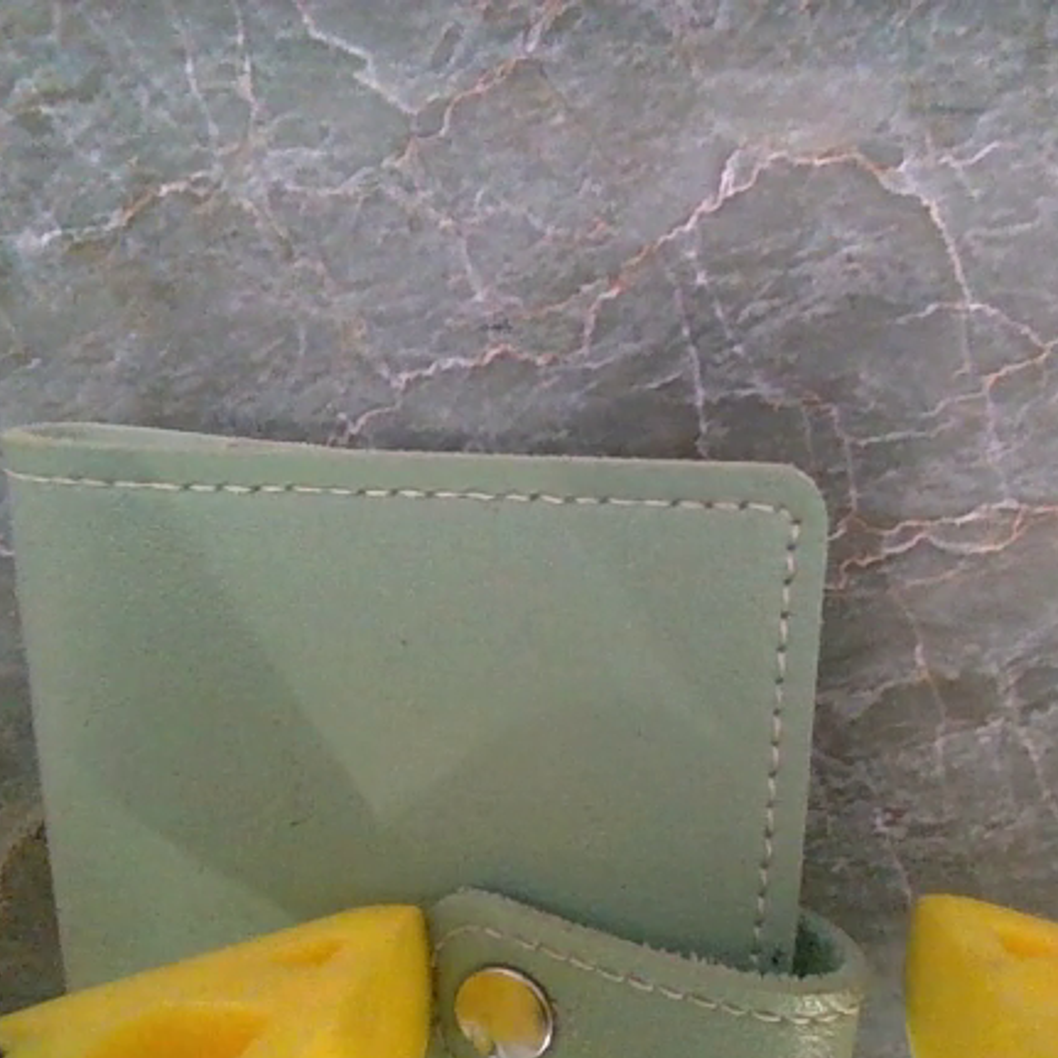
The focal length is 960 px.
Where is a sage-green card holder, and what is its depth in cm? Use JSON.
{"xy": [337, 681], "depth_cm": 8.6}
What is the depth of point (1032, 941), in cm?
8.0
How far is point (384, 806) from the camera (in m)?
0.089
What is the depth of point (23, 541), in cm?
8.7
